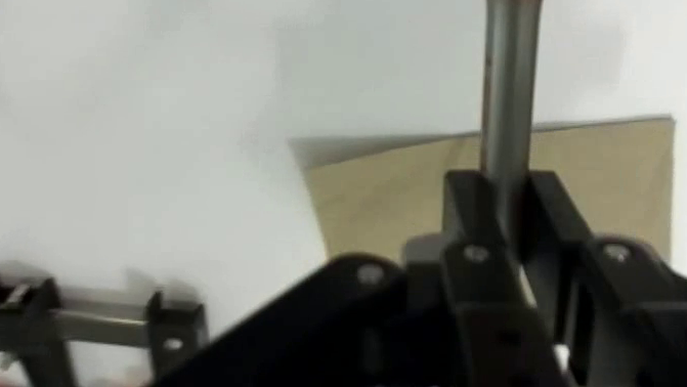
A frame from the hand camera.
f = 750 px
the spot at (580, 113) distance to camera (millimeters) ... 333
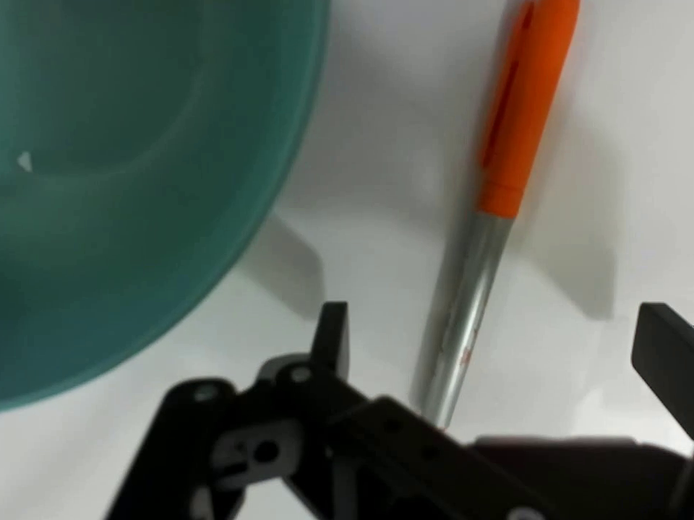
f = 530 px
the spot at (617, 196) distance to camera (millimeters) ... 163
